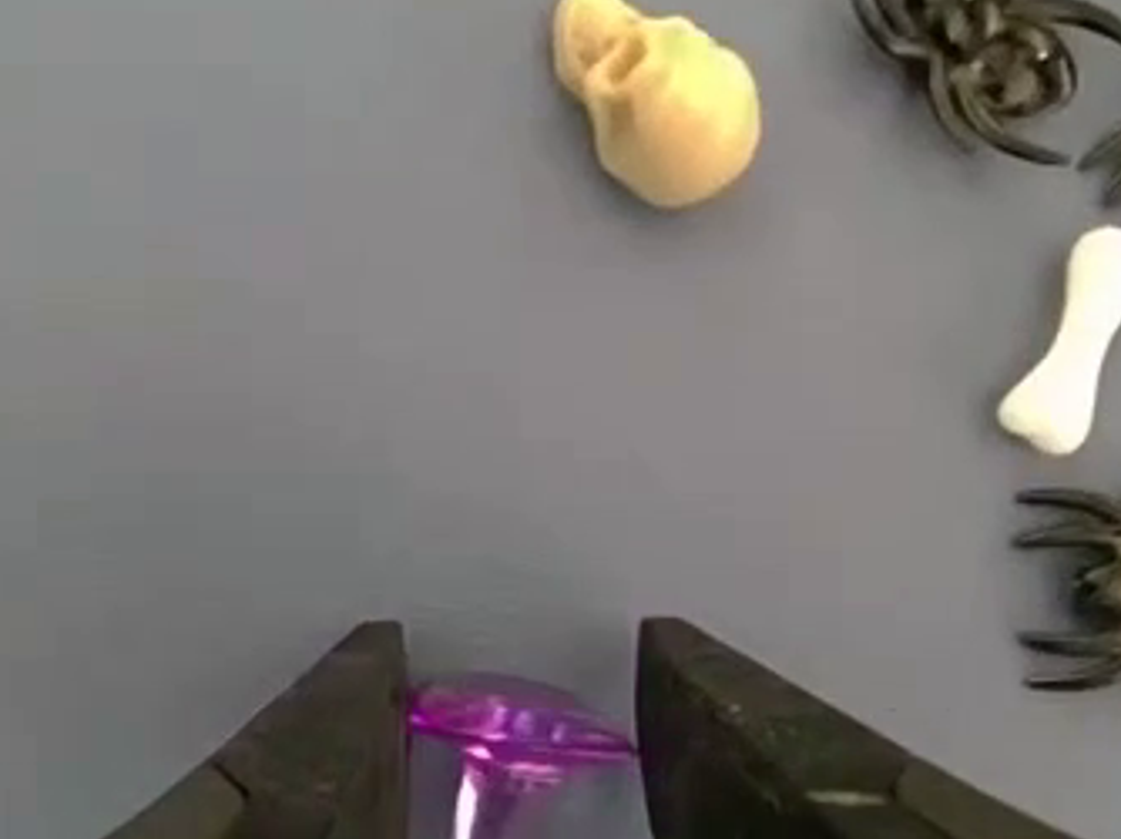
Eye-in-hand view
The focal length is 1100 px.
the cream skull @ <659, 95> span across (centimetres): 1.5
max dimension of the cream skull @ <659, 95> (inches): 1.0
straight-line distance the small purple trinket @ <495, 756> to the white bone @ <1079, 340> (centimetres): 7.7
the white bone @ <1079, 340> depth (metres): 0.117
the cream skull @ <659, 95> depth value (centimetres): 10.3
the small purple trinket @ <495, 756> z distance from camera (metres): 0.108
